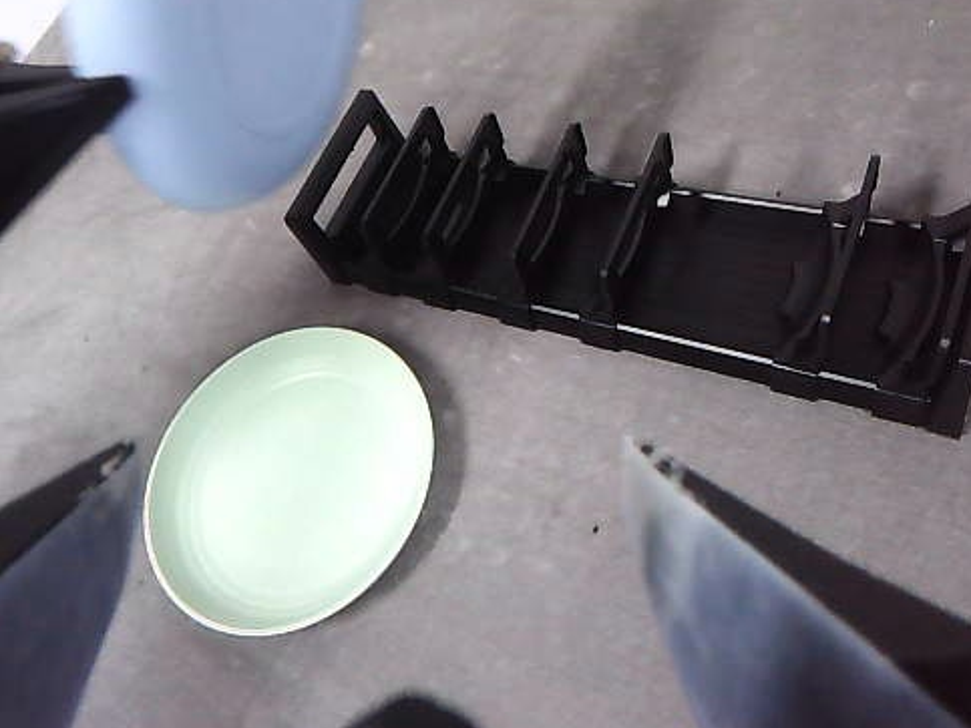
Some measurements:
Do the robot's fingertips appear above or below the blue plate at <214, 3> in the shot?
Below.
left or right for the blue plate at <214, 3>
left
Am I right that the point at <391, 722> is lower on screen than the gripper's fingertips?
Yes.
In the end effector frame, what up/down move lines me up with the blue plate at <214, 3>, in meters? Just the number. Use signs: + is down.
-0.047
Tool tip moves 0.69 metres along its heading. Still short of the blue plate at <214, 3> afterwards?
No.
